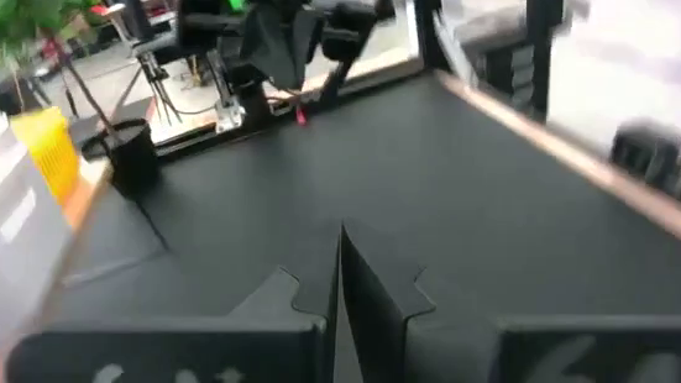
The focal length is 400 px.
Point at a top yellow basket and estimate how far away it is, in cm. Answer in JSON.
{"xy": [40, 127], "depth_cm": 38.8}
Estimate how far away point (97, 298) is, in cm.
47.0
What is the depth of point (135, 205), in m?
0.62
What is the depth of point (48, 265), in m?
0.29
